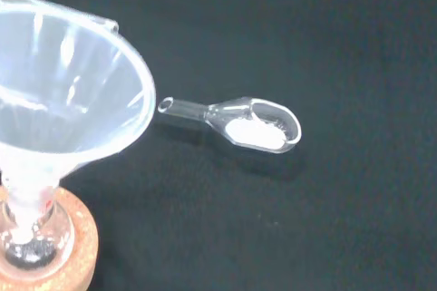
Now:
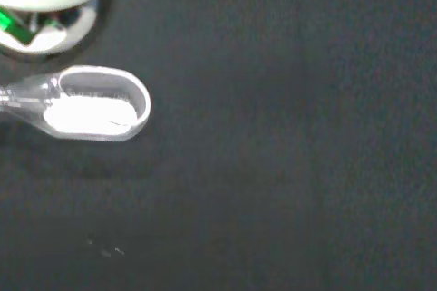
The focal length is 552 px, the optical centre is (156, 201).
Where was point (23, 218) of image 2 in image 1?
[213, 194]
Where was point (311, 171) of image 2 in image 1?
[399, 193]
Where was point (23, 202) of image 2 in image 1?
[213, 183]
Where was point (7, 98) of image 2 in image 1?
[206, 112]
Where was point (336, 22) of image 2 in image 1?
[413, 100]
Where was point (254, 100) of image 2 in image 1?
[361, 142]
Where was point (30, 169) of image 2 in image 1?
[216, 163]
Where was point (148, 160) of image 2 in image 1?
[293, 169]
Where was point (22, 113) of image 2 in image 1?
[214, 126]
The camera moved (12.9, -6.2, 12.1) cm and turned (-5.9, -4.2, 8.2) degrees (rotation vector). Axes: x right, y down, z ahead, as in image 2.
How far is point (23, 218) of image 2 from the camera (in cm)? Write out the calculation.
Match in image 1: (213, 194)
Lens distortion: small
With the camera's turn undone = (213, 194) rotated by (5.9, 4.2, -8.2) degrees = (249, 126)
Shift in x = 249 - 23 = 226 px
Pixels from centre = 249 - 156 = 93 px
Depth = (focal length · move right - pixels from centre · move ahead) / shift = (552 · 12.9 - 93 · 12.1) / 226 = (7120.8 - 1125.3) / 226 = 5995.5 / 226 = 26.5 cm
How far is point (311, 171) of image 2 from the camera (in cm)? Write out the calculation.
Match in image 1: (399, 193)
Lens distortion: small
With the camera's turn undone = (399, 193) rotated by (5.9, 4.2, -8.2) degrees = (444, 95)
Shift in x = 444 - 311 = 133 px
Pixels from centre = 444 - 156 = 288 px
Depth = (focal length · move right - pixels from centre · move ahead) / shift = (552 · 12.9 - 288 · 12.1) / 133 = (7120.8 - 3484.8) / 133 = 3636 / 133 = 27.3 cm
